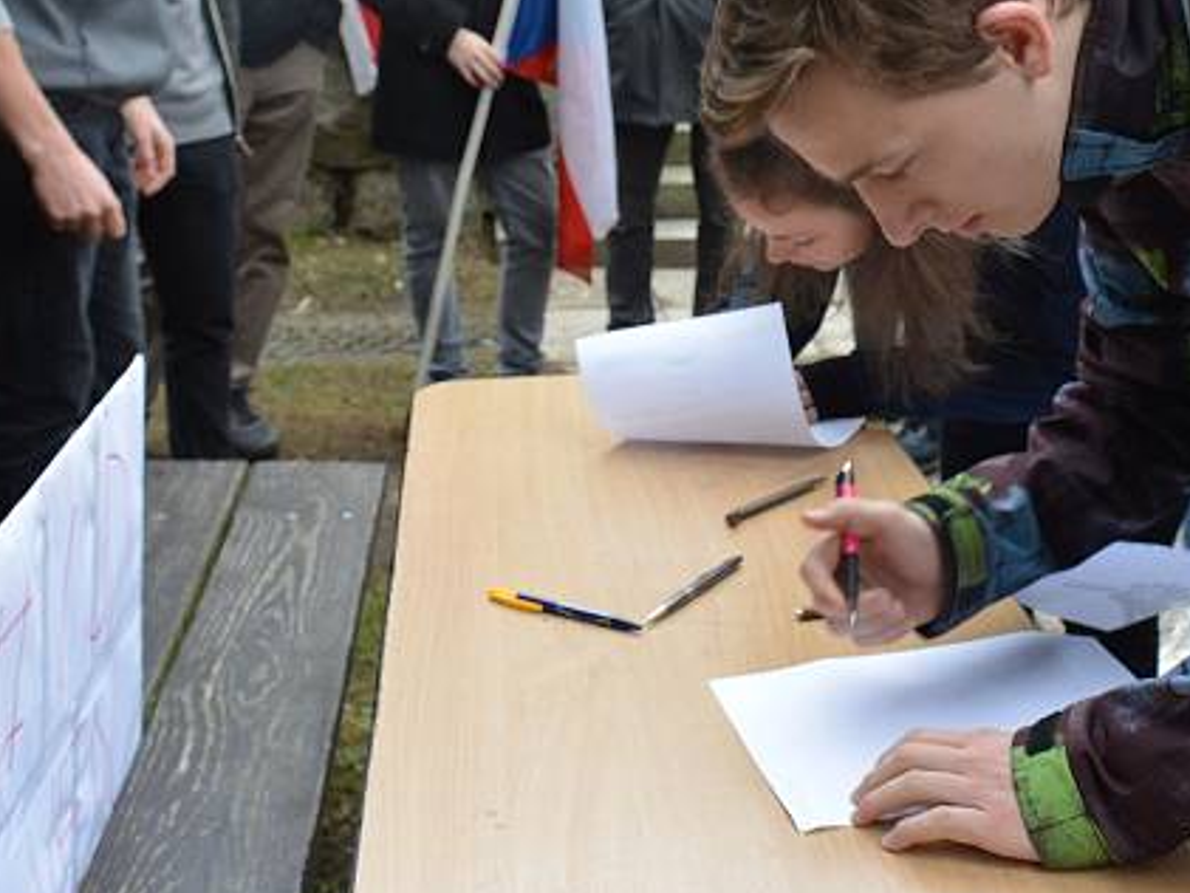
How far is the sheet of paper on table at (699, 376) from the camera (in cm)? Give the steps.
Edges: (596, 422), (859, 422)
True size: about 28.8 cm
Size in the image = 859 - 596 = 263 px
Focal length: about 1860 px
Distance from the camera = focal length * true size / size in the image = 1860 * 28.8 / 263 = 203.7 cm
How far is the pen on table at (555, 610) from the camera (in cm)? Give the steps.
Edges: (485, 594), (645, 628)
True size: about 14.5 cm
Size in the image = sqrt((645 - 485)^2 + (628 - 594)^2) = 164 px
Distance from the camera = focal length * true size / size in the image = 1860 * 14.5 / 164 = 164.5 cm
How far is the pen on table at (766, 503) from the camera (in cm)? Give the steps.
Edges: (724, 523), (819, 478)
True size: about 10.7 cm
Size in the image = sqrt((819 - 724)^2 + (523 - 478)^2) = 105 px
Distance from the camera = focal length * true size / size in the image = 1860 * 10.7 / 105 = 189.5 cm
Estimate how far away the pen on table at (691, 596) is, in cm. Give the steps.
Edges: (641, 625), (743, 556)
True size: about 11.2 cm
Size in the image = sqrt((743 - 641)^2 + (625 - 556)^2) = 123 px
Distance from the camera = focal length * true size / size in the image = 1860 * 11.2 / 123 = 169.4 cm
